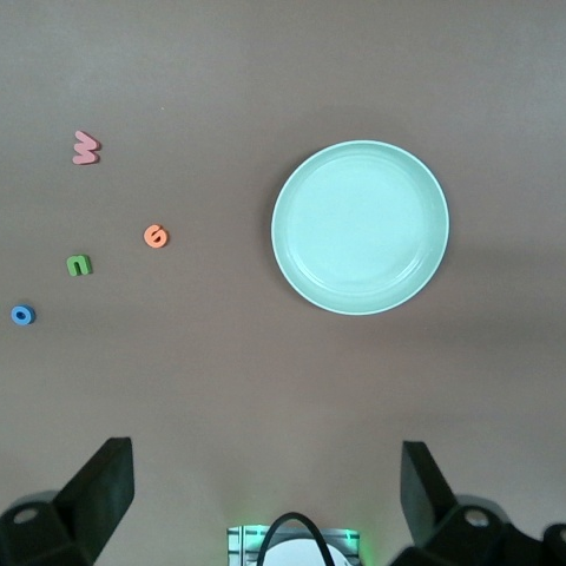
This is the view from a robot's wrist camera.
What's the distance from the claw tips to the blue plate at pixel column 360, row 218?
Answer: The blue plate is 0.397 m away.
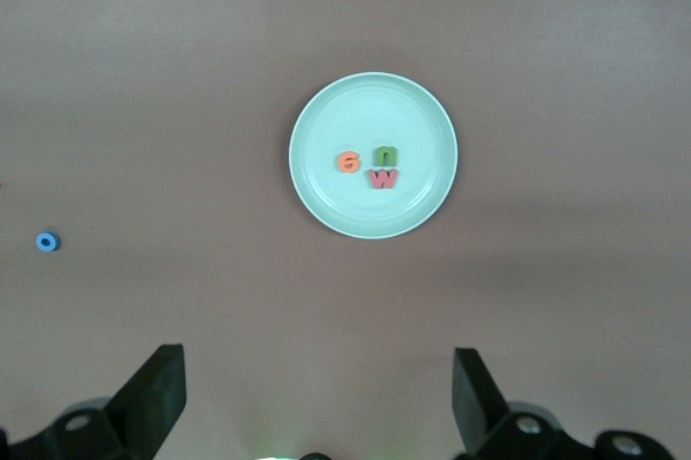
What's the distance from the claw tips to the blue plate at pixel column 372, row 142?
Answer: The blue plate is 0.411 m away.
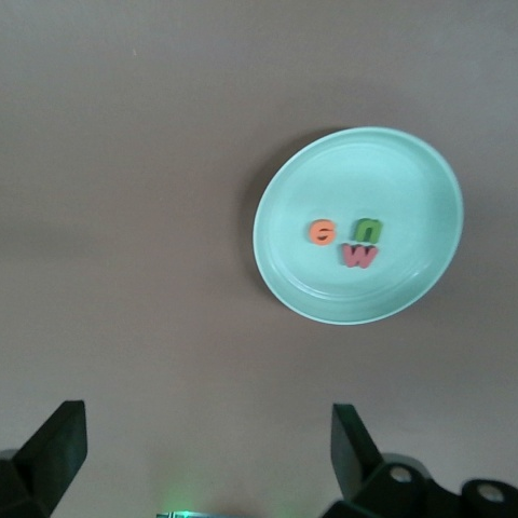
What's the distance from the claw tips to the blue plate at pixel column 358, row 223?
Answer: The blue plate is 0.294 m away.
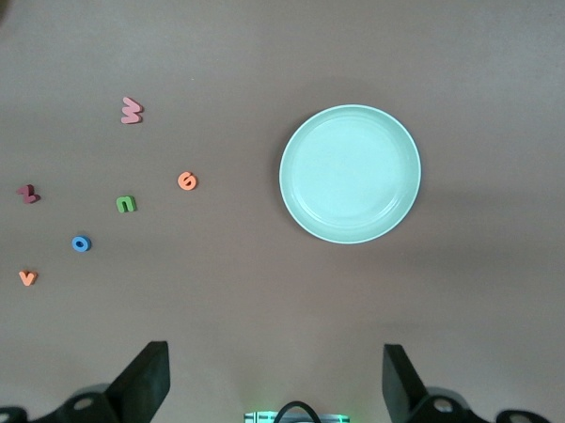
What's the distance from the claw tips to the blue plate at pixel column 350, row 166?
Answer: The blue plate is 0.397 m away.
